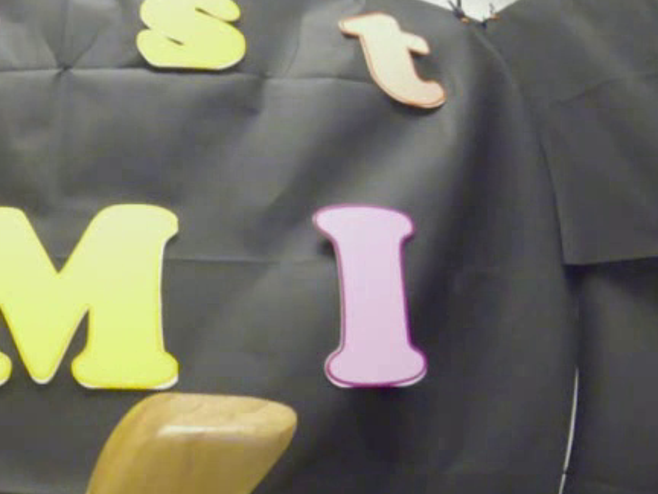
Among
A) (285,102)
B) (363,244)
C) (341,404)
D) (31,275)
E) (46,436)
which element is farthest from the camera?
(285,102)

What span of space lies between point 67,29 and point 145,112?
25.7cm

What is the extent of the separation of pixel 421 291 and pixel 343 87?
413 millimetres

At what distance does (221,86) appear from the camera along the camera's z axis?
2.576 feet

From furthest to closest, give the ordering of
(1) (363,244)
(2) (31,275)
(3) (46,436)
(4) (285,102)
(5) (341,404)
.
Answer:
(4) (285,102) → (1) (363,244) → (5) (341,404) → (2) (31,275) → (3) (46,436)

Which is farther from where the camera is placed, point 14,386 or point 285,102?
point 285,102

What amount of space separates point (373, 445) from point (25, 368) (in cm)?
51.7

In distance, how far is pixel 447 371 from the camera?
0.759m

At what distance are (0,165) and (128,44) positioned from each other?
0.336m

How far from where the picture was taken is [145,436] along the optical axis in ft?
0.242

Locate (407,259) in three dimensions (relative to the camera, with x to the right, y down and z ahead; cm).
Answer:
(12.3, 1.6, 76.7)

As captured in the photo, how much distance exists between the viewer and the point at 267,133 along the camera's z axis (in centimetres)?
78.1

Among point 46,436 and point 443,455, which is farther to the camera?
point 443,455

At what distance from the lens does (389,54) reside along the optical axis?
3.082 feet

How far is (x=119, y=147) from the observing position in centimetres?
69.4

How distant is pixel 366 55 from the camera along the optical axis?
914 mm

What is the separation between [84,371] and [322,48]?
30.55 inches

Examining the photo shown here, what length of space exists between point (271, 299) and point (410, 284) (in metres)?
0.221

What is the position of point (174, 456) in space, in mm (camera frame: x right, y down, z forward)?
(-24, 40, 73)

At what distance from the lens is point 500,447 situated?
2.525ft

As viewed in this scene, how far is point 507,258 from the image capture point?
86.3 cm

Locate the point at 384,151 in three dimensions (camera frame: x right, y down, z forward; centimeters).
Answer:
(10.7, -18.3, 83.4)
